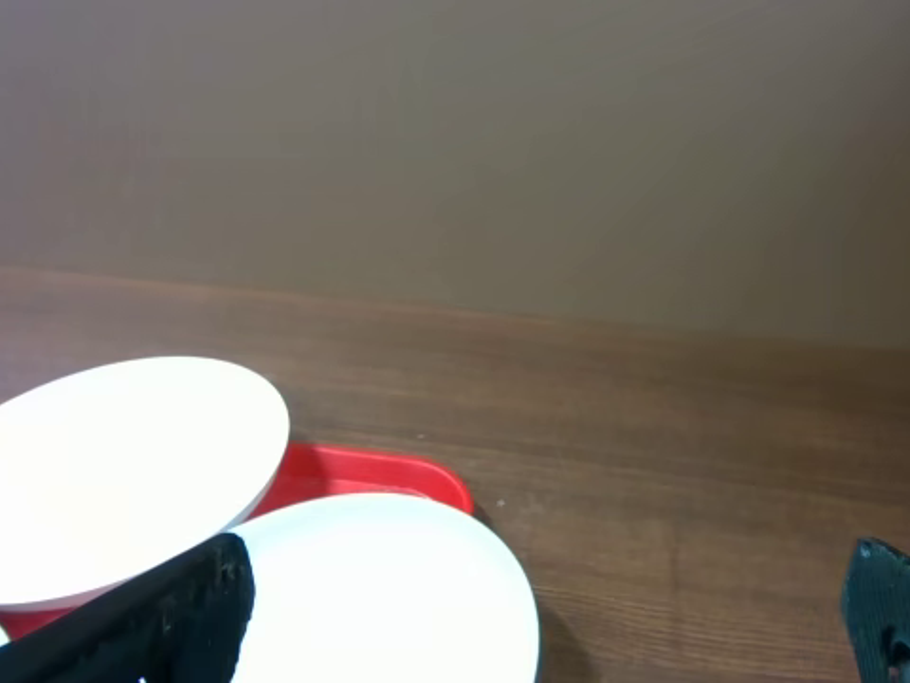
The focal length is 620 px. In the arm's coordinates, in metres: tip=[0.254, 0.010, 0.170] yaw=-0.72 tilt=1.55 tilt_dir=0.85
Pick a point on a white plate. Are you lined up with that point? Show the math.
White plate: pixel (118, 463)
Spot straight below the gripper: below the image
Error right in the image ~ -0.248 m
Error up in the image ~ 0.227 m
Image right, in the arm's axes = (cos(yaw), sin(yaw)) = (cos(-0.72), sin(-0.72)) = (0.752, -0.659)
Image up, in the arm's axes = (-sin(yaw), cos(yaw)) = (0.659, 0.752)
Move = error right * image right + error up * image up = -0.248 * (0.752, -0.659) + 0.227 * (0.659, 0.752) = (-0.037, 0.334) m
Goal = tip + move = (0.254, 0.010) + (-0.037, 0.334) = (0.217, 0.344) m
Distance to move = sqrt((-0.037)**2 + 0.334**2) = 0.336 m
Lined up (within 0.02 m)? 0.336 >= 0.02, so no
